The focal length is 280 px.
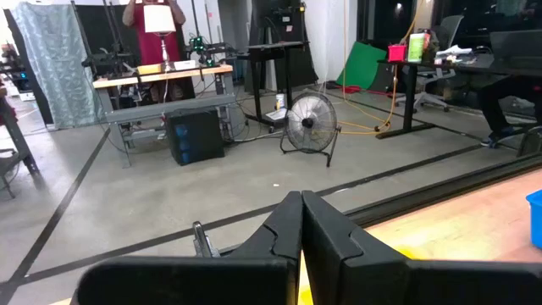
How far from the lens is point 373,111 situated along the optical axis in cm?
355.6

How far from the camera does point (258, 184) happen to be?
211.8 centimetres

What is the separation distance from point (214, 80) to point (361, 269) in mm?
2911

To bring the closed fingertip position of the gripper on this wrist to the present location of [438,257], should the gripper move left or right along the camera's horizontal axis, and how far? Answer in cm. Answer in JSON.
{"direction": "right", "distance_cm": 17.0}

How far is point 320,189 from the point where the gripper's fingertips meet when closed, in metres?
1.906

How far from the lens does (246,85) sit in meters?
4.107

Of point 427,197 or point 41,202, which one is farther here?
point 41,202

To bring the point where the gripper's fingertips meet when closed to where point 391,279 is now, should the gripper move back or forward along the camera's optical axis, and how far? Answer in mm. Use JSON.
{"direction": "back", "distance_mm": 71}

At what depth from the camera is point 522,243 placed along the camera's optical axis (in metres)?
0.305

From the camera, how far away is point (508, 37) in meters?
1.794

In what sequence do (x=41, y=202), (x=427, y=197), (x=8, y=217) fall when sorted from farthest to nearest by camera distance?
(x=41, y=202) → (x=8, y=217) → (x=427, y=197)

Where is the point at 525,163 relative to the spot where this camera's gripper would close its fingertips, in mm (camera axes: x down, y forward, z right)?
(-5, 338, 406)

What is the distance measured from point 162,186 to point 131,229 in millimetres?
528

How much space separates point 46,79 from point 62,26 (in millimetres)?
697

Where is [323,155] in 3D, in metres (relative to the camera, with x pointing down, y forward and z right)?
(0.000, 2.504, 0.452)

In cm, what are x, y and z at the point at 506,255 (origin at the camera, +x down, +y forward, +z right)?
(10.8, 29.2, 25.0)

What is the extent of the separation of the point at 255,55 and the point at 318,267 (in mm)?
3267

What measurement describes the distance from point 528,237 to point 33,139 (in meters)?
4.862

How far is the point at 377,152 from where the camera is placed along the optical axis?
2.462m

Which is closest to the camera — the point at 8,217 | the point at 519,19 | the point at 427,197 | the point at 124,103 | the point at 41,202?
the point at 427,197

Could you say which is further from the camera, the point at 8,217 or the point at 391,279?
the point at 8,217

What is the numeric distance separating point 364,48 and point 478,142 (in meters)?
2.547

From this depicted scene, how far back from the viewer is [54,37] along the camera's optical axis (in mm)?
3360

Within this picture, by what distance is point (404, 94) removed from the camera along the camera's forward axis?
350.9cm

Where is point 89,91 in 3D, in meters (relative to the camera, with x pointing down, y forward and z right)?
(-0.874, 3.730, -2.530)

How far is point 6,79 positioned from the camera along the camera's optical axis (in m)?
3.803
